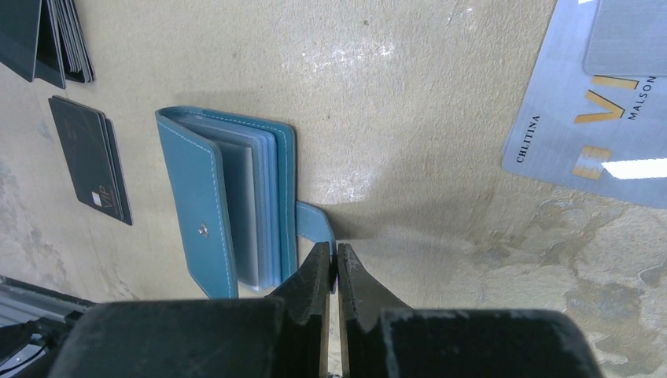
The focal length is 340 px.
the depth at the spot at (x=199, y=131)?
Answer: Close to 6.6 in.
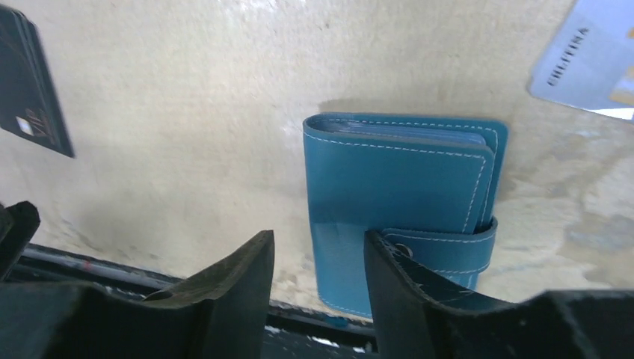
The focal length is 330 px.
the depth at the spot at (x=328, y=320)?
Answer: Close to 8.7 in.
